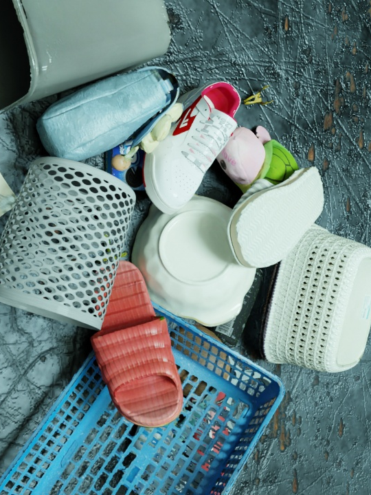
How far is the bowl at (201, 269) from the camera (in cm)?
92.1
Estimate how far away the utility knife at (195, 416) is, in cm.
95.9
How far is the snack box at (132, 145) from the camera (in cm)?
92.8
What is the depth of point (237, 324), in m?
0.998
